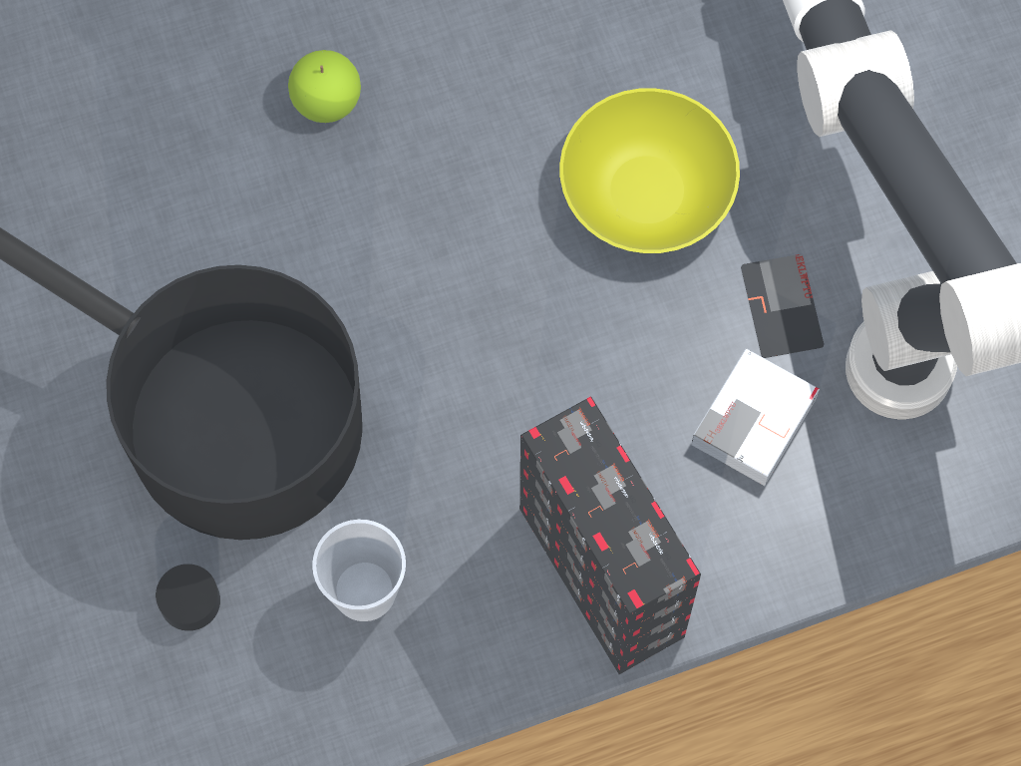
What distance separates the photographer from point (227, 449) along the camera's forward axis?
2191mm

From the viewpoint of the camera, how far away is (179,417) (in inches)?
86.60

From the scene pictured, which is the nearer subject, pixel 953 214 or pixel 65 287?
pixel 953 214

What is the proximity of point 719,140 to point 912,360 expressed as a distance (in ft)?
0.94

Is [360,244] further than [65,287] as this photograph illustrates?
Yes

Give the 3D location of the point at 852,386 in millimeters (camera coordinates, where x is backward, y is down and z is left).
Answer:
(-2199, 3, -285)

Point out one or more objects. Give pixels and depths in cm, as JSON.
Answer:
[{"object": "pot", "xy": [225, 393], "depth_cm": 220.7}, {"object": "cup", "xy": [360, 569], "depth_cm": 215.7}]

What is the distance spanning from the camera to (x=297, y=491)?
6.833 ft

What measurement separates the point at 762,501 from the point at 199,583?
465 millimetres

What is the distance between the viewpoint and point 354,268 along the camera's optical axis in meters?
2.25

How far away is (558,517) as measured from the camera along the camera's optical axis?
201.7cm

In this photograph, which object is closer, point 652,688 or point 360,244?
point 360,244

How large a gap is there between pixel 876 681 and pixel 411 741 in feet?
3.57

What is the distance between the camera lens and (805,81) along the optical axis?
6.855 ft

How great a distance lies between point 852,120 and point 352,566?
1.777 feet

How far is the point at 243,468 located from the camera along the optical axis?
2185mm

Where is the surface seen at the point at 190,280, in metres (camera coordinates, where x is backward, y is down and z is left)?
(-2.128, -0.082, 0.257)

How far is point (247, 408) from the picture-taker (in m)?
2.20
